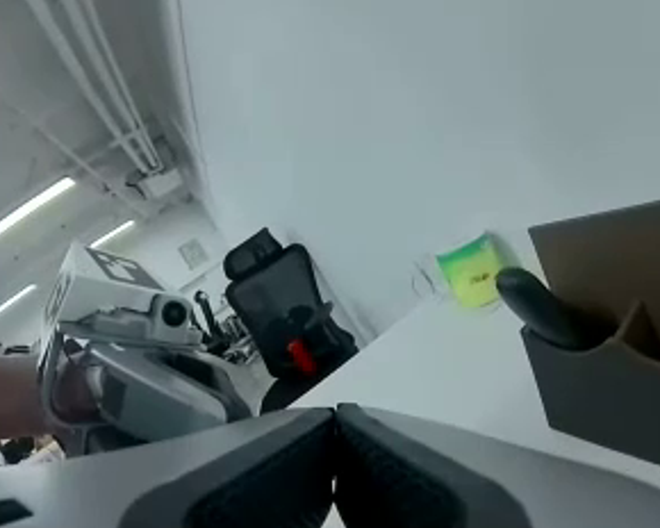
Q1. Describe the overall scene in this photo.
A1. The tilted view shows a white surface beside a plain pale wall, with a dark open box holding a rounded black object and a green-and-yellow item nearby. Further back are a black office chair with something red on it and a grey and white device at the left. Strip lights and pipes run along the ceiling, and two dark gripper fingers point in from the bottom.

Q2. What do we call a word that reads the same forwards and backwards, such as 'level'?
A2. It is called a palindrome.

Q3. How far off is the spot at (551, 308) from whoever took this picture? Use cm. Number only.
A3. 20.9

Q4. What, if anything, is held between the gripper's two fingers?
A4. Nothing visible

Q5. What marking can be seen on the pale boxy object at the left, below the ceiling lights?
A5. It has a dark rectangular panel with a light shape inside it.

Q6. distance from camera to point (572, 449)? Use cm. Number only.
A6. 22.7

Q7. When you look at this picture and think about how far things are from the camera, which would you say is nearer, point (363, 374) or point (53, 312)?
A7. point (53, 312)

